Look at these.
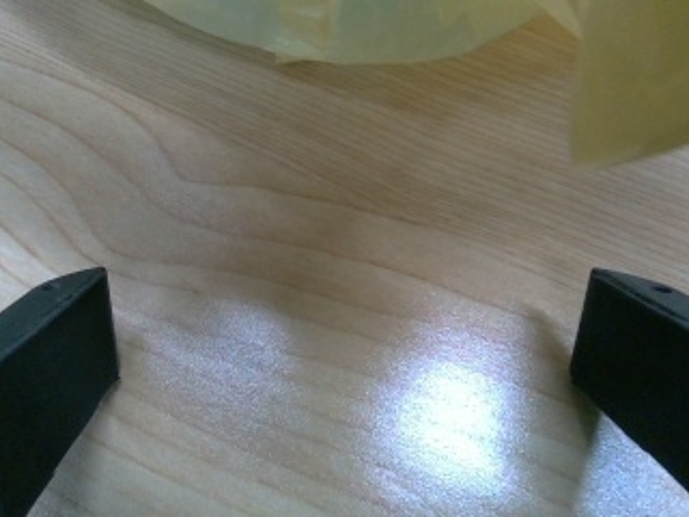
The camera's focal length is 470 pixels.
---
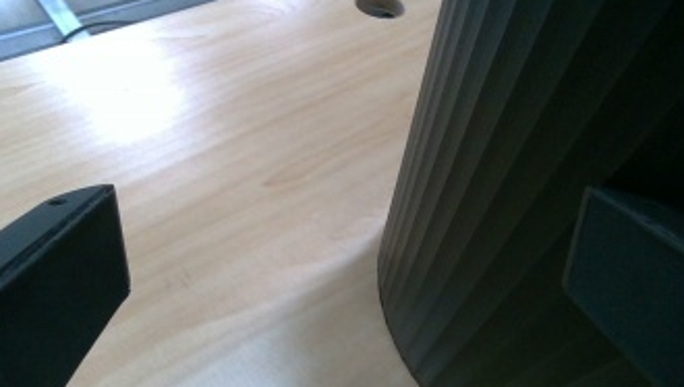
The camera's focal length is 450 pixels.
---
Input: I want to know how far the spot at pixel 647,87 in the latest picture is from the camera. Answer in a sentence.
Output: That's 7.8 cm.
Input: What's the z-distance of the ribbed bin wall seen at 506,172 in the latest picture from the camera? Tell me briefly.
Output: 10.7 cm or so.
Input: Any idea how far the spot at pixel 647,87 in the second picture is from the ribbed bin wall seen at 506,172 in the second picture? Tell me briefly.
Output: Roughly 3.5 cm in a straight line.
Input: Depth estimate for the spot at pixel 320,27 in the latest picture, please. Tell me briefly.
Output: 40.8 cm.
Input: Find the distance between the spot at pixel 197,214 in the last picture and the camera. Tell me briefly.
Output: Looks like 25.8 cm.
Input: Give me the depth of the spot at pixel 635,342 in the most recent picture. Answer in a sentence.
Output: That's 7.3 cm.
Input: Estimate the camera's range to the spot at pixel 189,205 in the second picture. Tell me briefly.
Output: Estimated at 26.1 cm.
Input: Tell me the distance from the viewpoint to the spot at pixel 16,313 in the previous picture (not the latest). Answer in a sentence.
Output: The spot at pixel 16,313 in the previous picture (not the latest) sits about 6.5 cm away.
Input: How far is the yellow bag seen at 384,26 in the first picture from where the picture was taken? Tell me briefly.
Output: Roughly 13.6 cm from the viewpoint.
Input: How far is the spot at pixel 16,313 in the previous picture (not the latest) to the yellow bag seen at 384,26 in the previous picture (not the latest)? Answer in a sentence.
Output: That's roughly 12.0 cm.
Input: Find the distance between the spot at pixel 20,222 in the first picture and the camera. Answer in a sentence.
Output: It's about 10.9 cm away.
